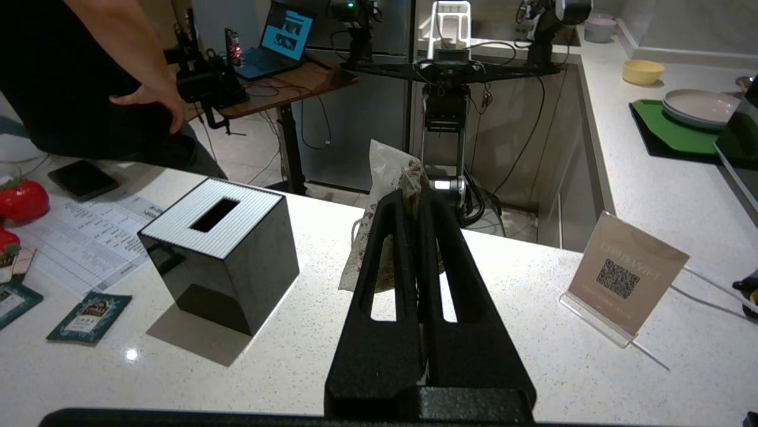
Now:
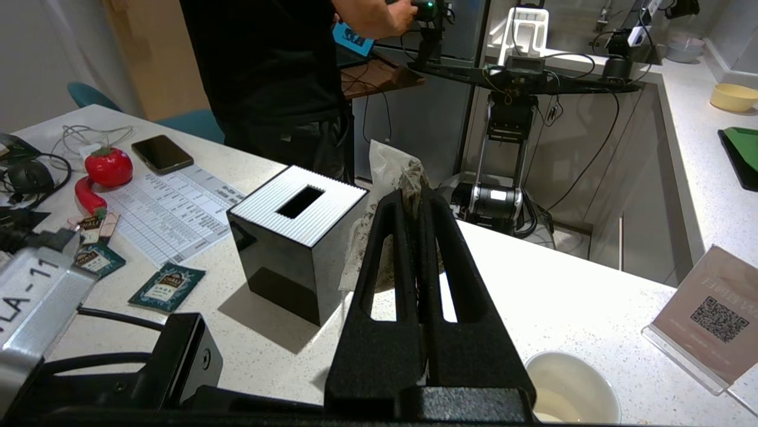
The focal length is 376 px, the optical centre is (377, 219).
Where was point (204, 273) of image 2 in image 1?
[130, 297]
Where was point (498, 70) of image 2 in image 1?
[428, 63]
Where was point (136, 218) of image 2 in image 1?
[55, 250]
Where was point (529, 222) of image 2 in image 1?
[477, 207]
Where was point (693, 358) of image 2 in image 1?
[603, 317]
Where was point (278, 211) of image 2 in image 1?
[191, 226]
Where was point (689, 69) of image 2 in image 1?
[604, 48]
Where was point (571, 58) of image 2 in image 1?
[496, 46]
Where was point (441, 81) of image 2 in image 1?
[378, 78]
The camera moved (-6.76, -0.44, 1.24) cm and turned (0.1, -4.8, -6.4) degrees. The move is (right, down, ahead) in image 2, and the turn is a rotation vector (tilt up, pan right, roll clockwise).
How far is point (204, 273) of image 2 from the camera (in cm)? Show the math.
Same point in image 1: (130, 297)
Lens distortion: small
Corrected for the turn = (130, 297) rotated by (-0.1, 4.8, 6.4) degrees = (166, 269)
Shift in x = 166 - 204 = -38 px
Pixels from centre = 166 - 377 = -211 px
Depth = (focal length × move right - pixels from centre × move ahead) / shift = (376 × (-6.76) - (-211) × 1.24) / (-38) = (-2541.76 - (-261.64)) / (-38) = -2280.12 / (-38) = 60.0 cm
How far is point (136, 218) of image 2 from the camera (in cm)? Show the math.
Same point in image 1: (55, 250)
Lens distortion: small
Corrected for the turn = (55, 250) rotated by (-0.1, 4.8, 6.4) degrees = (105, 217)
Shift in x = 105 - 136 = -31 px
Pixels from centre = 105 - 377 = -272 px
Depth = (focal length × move right - pixels from centre × move ahead) / shift = (376 × (-6.76) - (-272) × 1.24) / (-31) = (-2541.76 - (-337.28)) / (-31) = -2204.48 / (-31) = 71.1 cm
